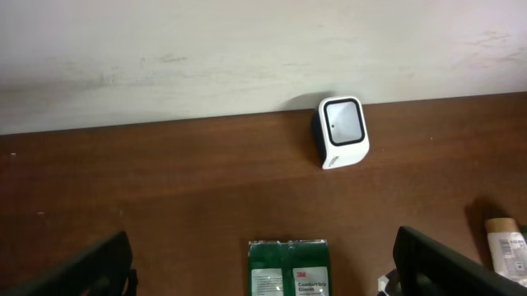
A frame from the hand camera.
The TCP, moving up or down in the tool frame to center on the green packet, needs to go 31.2 centimeters down.
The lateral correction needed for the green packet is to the right.
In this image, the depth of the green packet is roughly 44.9 centimeters.
